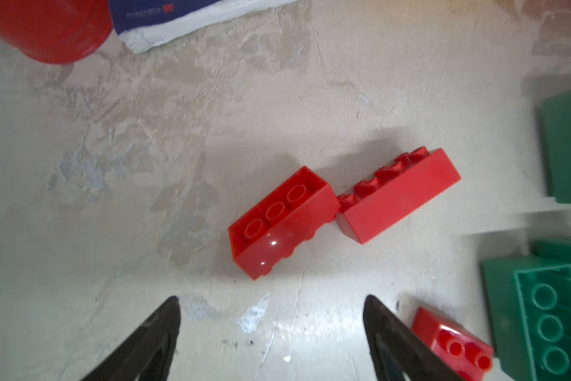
the red bin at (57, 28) forward separation from the fingertips along the tool axis (mm) = 105
gripper-frame up/down to the red bin (mm; positive means down) = -108
the red bin left-right relation to gripper = left
